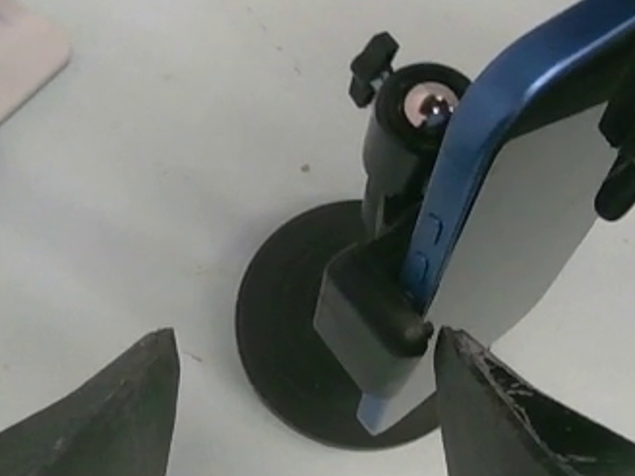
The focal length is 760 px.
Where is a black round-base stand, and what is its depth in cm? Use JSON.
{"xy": [291, 366], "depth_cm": 32.5}
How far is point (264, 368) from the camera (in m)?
0.324
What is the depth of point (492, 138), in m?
0.107
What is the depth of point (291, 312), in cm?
33.3
